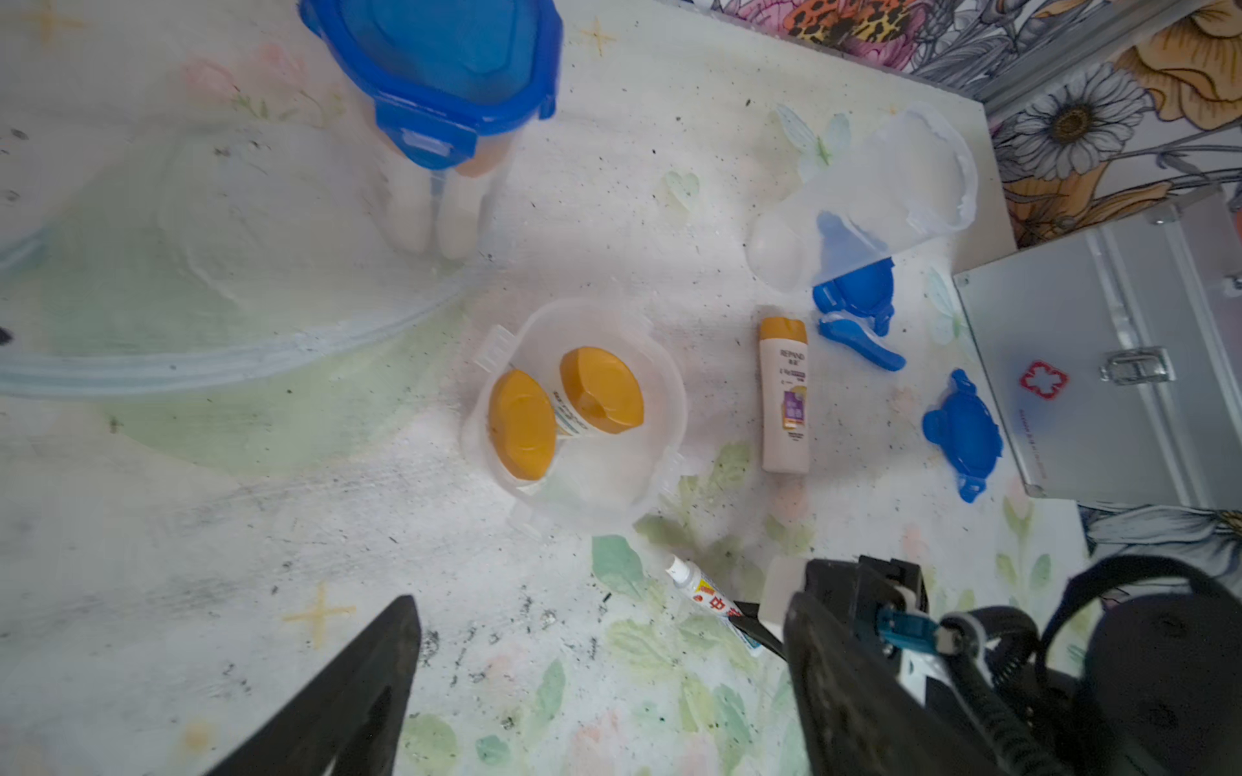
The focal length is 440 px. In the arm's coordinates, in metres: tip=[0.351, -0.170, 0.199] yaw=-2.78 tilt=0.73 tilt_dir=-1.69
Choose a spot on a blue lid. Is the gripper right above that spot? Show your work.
Blue lid: at (455, 66)
Spot straight below the gripper: (490, 511)
Offset right in the picture ≈ -0.037 m
Offset up in the picture ≈ 0.159 m
Picture right, in the arm's axes = (cos(yaw), sin(yaw)) = (cos(-2.78), sin(-2.78)) = (-0.935, -0.354)
Picture up, in the arm's axes = (-sin(yaw), cos(yaw)) = (0.354, -0.935)
Move = offset right × picture right + offset up × picture up = -0.037 × (-0.935, -0.354) + 0.159 × (0.354, -0.935) = (0.091, -0.136) m
Goal = tip + move = (0.351, -0.170) + (0.091, -0.136) = (0.442, -0.306) m
Distance to move = √(0.091² + (-0.136)²) = 0.164 m
Lined up (within 0.02 m)? 0.164 ≥ 0.02, so no
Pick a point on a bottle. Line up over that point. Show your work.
Bottle: at (783, 335)
Spot straight below the gripper: (490, 511)
Offset right in the picture ≈ 0.227 m
Offset up in the picture ≈ 0.124 m
Picture right, in the arm's axes = (cos(yaw), sin(yaw)) = (cos(-2.78), sin(-2.78)) = (-0.935, -0.354)
Picture up, in the arm's axes = (-sin(yaw), cos(yaw)) = (0.354, -0.935)
Move = offset right × picture right + offset up × picture up = 0.227 × (-0.935, -0.354) + 0.124 × (0.354, -0.935) = (-0.168, -0.196) m
Goal = tip + move = (0.351, -0.170) + (-0.168, -0.196) = (0.183, -0.366) m
Distance to move = √((-0.168)² + (-0.196)²) = 0.258 m
Already lined up (within 0.02 m)? 0.258 ≥ 0.02, so no
